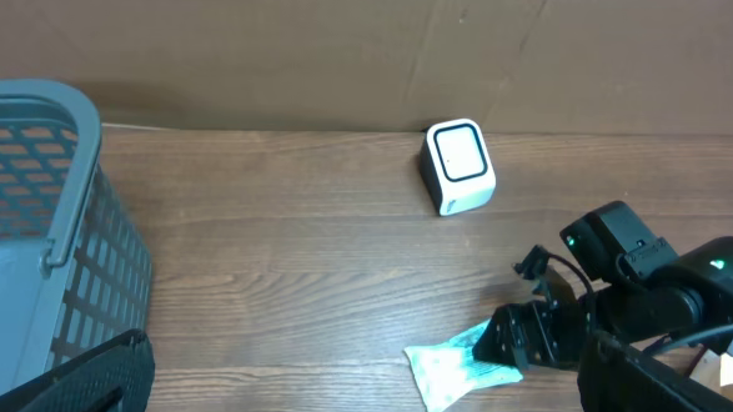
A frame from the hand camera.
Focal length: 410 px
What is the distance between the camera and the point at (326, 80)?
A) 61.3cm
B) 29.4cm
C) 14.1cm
A
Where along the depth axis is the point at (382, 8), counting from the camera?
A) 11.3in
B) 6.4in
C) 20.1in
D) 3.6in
C
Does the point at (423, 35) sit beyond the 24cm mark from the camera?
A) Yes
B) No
A
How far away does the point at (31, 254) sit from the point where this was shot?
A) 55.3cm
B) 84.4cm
A
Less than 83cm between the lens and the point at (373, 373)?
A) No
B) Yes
B
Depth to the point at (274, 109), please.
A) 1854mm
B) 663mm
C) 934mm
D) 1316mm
B
